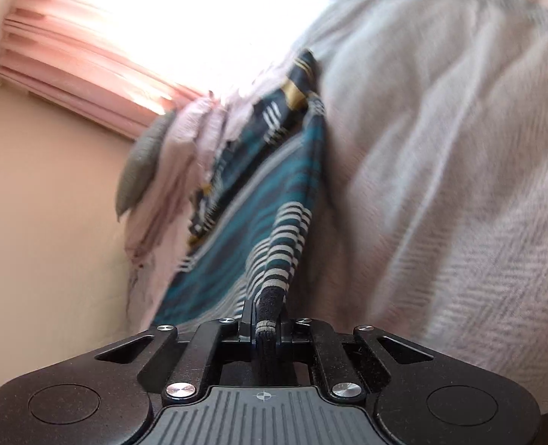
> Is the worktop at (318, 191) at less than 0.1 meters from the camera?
The camera can't see the worktop from here.
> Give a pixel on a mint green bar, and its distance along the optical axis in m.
The camera can't see the mint green bar from here.
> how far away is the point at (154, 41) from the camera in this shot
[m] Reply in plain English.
The point at (154, 41) appears at a camera distance of 1.40 meters.
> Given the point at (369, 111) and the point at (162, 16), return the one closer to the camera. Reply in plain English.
Between the point at (369, 111) and the point at (162, 16), the lens is nearest to the point at (369, 111).
